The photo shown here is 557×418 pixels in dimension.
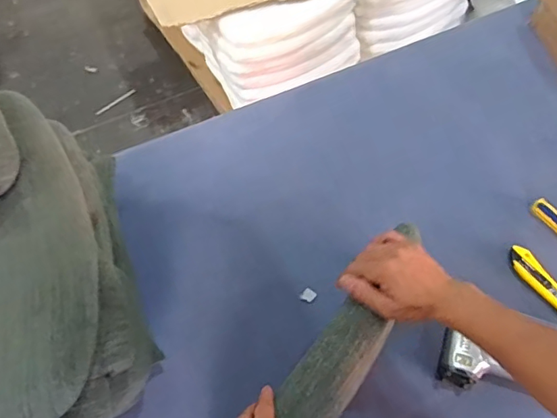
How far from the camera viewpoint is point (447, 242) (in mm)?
820

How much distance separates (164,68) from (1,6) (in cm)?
95.7

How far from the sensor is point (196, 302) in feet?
2.647

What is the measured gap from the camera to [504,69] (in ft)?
3.299

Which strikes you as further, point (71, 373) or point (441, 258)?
point (441, 258)

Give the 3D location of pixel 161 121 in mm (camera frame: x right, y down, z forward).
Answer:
(-475, -358, 2076)

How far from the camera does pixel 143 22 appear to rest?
230.4cm

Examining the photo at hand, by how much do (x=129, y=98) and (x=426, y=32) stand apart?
1188 mm

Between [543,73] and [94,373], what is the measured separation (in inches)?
37.62

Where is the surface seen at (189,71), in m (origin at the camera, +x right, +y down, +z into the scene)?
(-0.353, -0.547, 2.022)

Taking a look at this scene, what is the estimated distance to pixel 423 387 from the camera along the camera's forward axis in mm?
717

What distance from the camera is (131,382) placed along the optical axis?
64.7 cm

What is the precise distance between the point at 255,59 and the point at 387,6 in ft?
1.666

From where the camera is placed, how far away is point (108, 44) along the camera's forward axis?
2.263 meters

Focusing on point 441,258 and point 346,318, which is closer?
point 346,318

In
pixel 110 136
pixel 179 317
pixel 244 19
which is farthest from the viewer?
pixel 110 136

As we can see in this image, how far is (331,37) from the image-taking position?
1.612 m

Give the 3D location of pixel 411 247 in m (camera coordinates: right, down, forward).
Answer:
(0.156, 0.045, 0.583)

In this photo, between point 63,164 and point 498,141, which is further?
point 498,141

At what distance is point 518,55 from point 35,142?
90.8cm

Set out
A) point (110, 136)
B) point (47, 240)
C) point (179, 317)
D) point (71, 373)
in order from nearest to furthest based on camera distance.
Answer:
point (71, 373) → point (47, 240) → point (179, 317) → point (110, 136)

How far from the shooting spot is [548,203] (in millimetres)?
820

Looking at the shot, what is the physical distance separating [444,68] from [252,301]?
0.648 m
